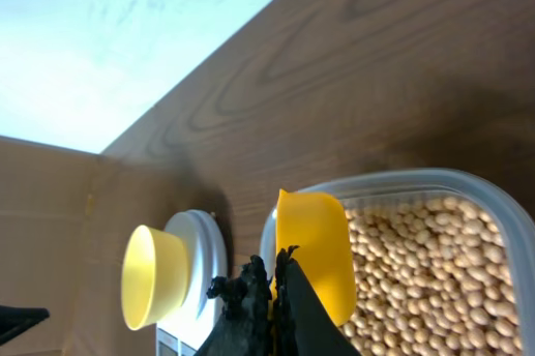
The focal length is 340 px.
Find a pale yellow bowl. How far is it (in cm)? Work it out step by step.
Position in the image: (155, 263)
Opposite edges: (155, 229), (155, 322)
Span in the image = 322 - 229 = 93 px
Actual span: about 10.1 cm
Distance from the camera = focal length * actual span / span in the image = 340 * 10.1 / 93 = 36.9 cm
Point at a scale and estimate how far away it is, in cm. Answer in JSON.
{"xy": [185, 326], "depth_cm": 40.9}
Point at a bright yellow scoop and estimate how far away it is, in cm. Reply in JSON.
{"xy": [311, 223], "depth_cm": 13.8}
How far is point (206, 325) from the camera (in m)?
0.38
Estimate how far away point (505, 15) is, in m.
0.21
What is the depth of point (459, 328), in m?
0.15
